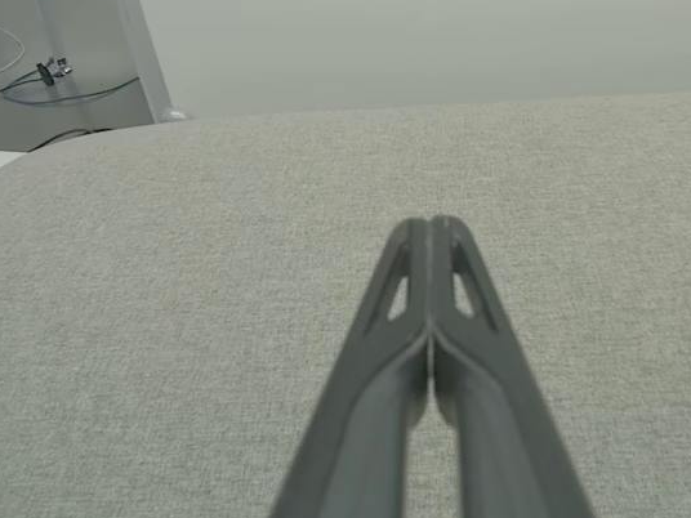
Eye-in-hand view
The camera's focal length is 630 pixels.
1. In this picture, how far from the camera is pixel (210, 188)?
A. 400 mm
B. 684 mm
A.
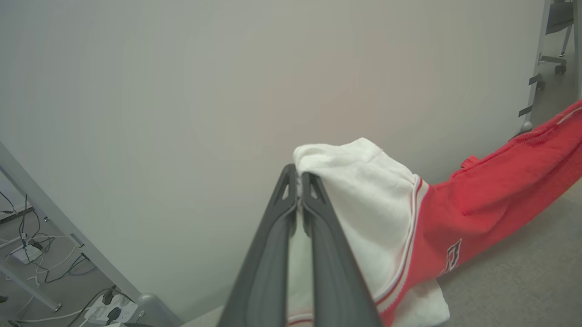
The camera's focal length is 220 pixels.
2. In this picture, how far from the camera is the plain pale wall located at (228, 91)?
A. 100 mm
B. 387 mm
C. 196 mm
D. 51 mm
B.
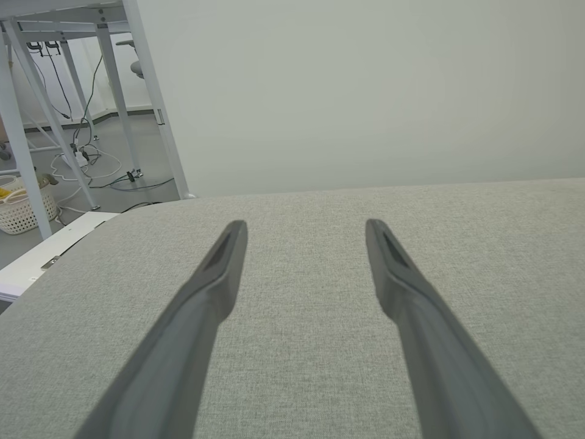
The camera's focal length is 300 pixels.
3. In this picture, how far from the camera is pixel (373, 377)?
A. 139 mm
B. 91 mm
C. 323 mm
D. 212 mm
D.
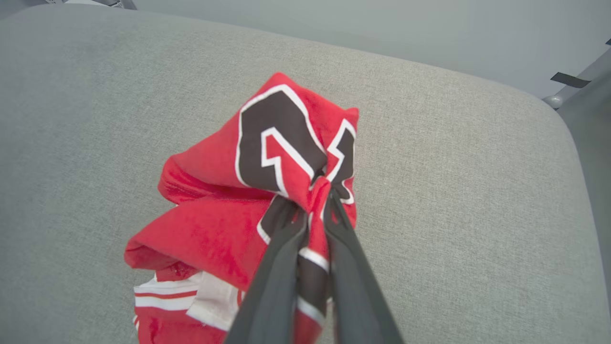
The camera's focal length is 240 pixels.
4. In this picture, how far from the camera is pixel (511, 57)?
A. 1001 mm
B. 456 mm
B.
